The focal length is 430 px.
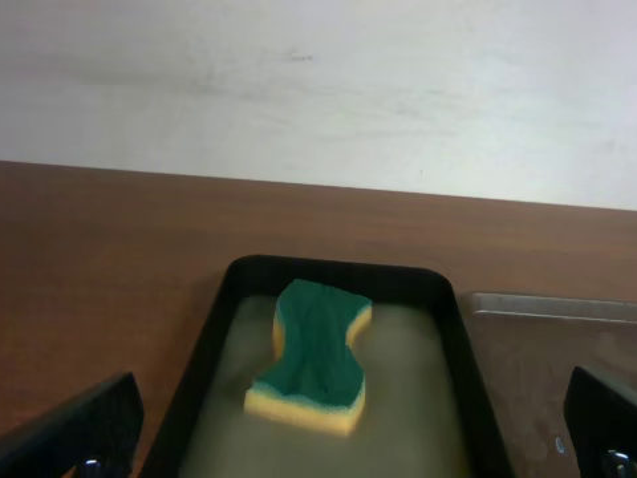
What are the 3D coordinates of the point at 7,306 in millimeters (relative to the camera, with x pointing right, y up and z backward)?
(-249, -54, -367)

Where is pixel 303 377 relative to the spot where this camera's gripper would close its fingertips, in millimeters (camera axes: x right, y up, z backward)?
(-17, -53, -177)

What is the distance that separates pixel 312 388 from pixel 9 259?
33.1cm

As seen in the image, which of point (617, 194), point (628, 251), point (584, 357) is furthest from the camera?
point (617, 194)

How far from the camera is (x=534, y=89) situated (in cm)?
54.8

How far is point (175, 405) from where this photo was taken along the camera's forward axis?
0.812ft

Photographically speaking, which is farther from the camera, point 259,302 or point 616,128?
point 616,128

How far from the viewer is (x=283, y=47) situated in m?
0.537

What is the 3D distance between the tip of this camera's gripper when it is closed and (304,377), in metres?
0.186

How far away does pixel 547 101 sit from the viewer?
21.86 inches

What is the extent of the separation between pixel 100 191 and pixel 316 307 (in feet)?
1.214

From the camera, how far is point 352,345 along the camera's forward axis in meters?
0.339

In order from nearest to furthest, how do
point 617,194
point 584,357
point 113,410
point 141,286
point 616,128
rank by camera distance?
1. point 113,410
2. point 584,357
3. point 141,286
4. point 616,128
5. point 617,194

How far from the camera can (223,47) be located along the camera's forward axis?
1.771 ft

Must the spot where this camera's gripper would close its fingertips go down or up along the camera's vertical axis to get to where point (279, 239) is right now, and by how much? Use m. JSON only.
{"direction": "up", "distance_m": 0.033}

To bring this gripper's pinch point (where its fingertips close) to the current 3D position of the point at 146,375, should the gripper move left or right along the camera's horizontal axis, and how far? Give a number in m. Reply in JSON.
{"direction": "left", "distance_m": 0.127}

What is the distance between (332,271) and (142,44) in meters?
0.387

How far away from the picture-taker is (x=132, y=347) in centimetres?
33.3

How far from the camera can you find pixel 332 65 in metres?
0.545

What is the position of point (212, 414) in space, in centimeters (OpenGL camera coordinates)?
(-6.6, -11.2, -28.0)

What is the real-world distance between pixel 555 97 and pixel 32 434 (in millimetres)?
644

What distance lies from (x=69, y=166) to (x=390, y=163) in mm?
443

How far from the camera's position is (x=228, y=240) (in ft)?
1.569

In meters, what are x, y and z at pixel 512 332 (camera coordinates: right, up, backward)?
(0.172, -0.083, -0.366)

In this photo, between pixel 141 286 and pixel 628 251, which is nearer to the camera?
pixel 141 286

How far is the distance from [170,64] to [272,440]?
0.471 metres

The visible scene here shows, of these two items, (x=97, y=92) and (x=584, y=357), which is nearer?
(x=584, y=357)
